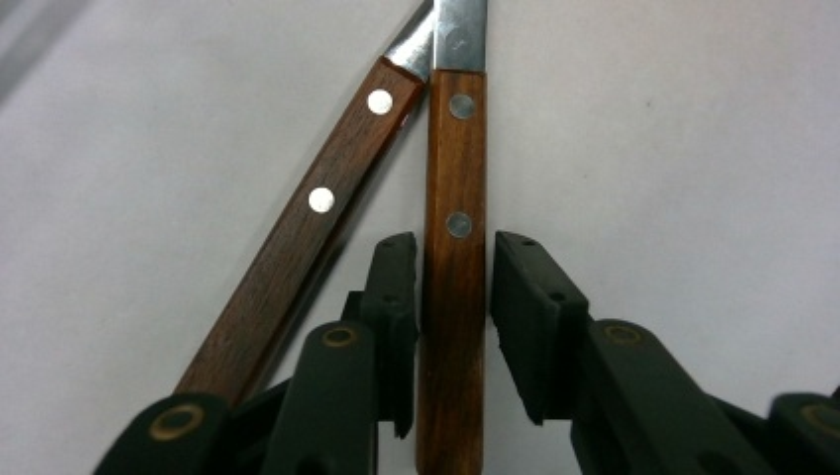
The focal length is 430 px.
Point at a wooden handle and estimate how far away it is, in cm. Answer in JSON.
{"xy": [252, 327], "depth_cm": 10.0}
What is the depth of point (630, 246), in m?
0.11
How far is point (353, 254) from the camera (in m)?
0.11
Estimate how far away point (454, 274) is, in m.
0.09
